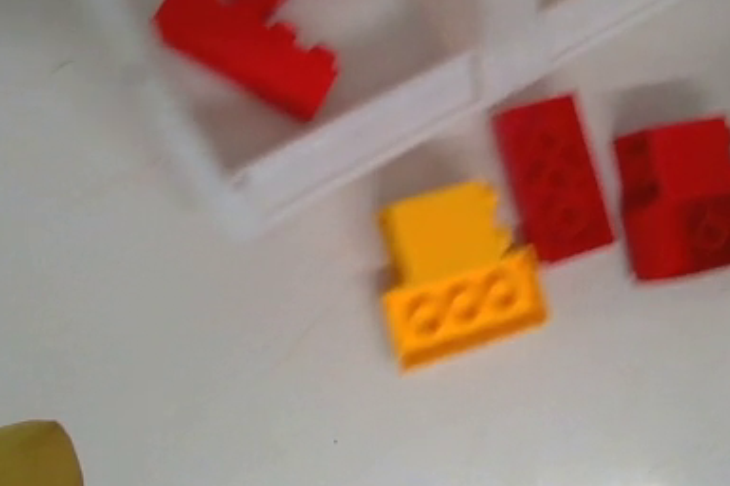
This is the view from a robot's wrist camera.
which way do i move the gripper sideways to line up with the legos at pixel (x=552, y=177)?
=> Right.
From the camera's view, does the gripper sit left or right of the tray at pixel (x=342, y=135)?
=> Right.
